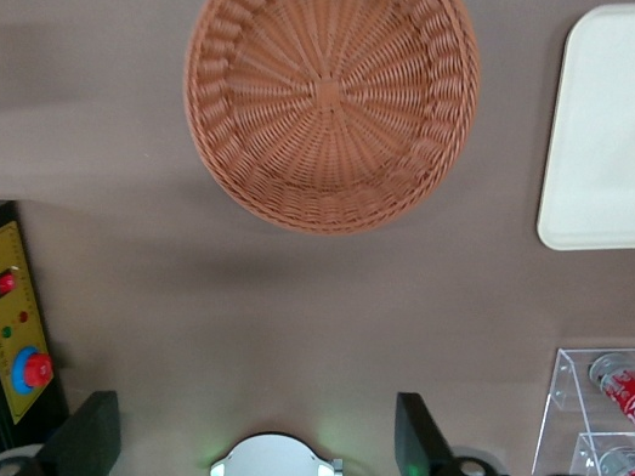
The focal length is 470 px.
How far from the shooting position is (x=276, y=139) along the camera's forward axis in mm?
530

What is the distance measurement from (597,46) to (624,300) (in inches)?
12.65

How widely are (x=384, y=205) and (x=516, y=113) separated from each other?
0.592ft

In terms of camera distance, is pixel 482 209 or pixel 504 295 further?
pixel 504 295

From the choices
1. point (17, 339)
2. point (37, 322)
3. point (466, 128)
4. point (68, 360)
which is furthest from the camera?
point (68, 360)

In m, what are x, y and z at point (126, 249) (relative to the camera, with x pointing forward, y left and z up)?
(0.585, 0.242, -0.015)

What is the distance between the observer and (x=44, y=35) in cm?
49.6

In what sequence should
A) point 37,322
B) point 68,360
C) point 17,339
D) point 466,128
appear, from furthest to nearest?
1. point 68,360
2. point 37,322
3. point 17,339
4. point 466,128

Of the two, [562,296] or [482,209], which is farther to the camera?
[562,296]

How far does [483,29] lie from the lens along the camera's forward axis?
505 millimetres

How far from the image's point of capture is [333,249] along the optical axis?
59.1 centimetres

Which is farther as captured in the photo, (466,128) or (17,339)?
(17,339)

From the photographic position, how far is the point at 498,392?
2.211 ft

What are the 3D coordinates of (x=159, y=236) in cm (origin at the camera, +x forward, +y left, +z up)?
(58.0, 19.7, 0.2)

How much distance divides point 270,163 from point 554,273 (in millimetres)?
384

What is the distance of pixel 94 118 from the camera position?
0.527 meters

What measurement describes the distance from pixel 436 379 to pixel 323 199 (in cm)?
31.5

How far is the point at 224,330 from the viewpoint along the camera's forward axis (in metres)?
0.630

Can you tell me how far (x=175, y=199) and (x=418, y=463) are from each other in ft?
1.631

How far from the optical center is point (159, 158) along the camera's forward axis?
0.545 meters

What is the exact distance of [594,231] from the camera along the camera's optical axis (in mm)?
588

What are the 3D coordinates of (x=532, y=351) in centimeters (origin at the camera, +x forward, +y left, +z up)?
(65.0, -29.3, -15.5)

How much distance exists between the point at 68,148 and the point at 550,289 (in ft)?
2.036
